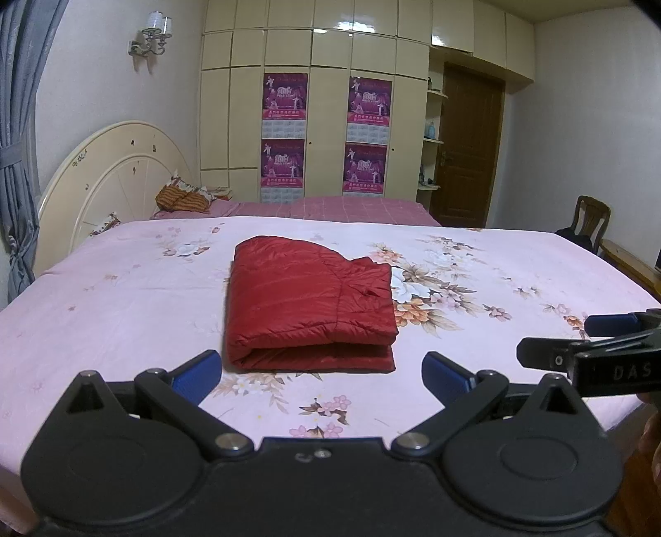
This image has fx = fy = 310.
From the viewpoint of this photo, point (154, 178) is 166.1 cm away.
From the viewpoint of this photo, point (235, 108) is 232.0 cm away.
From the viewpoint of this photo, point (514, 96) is 259.7 cm away.
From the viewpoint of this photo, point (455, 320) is 51.4 cm away.
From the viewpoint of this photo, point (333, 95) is 233.6 cm away.
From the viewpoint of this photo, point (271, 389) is 35.0 cm away.
